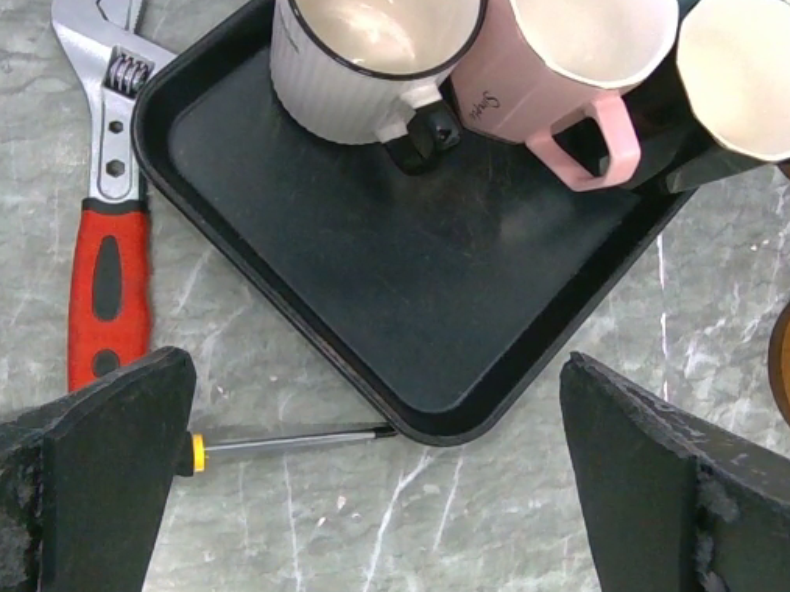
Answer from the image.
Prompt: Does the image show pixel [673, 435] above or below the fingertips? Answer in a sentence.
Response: Pixel [673, 435] appears below the fingertips in the image.

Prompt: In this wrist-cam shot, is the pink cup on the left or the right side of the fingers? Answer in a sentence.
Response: I'd say right.

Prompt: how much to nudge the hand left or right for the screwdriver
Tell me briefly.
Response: Approximately 5.8 centimeters to the left.

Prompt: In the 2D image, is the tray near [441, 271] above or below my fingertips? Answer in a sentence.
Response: The tray near [441, 271] appears above the fingertips in the 2D image.

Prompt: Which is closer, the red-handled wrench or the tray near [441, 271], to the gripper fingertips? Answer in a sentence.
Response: Closest is the tray.

